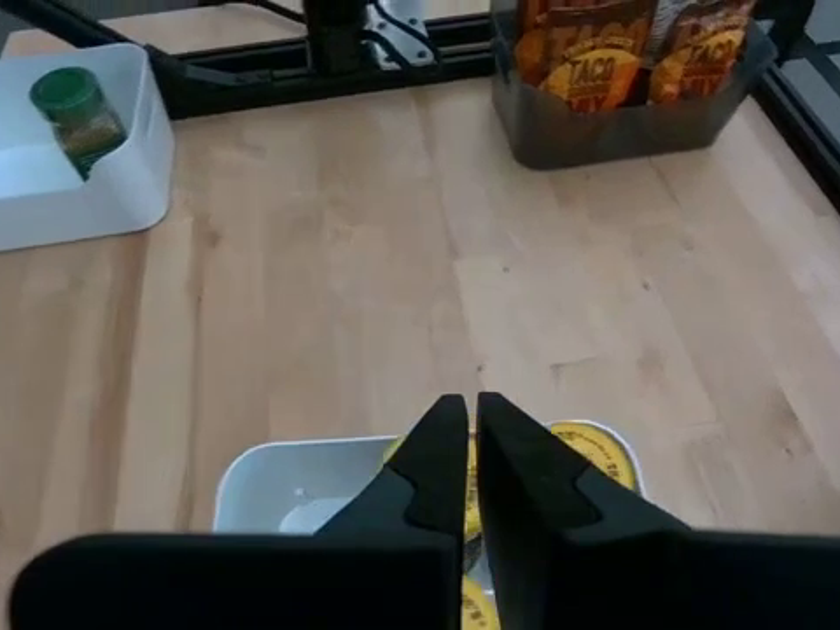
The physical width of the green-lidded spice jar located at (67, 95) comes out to 40 millimeters.
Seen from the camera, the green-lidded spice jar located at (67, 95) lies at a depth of 378 millimeters.
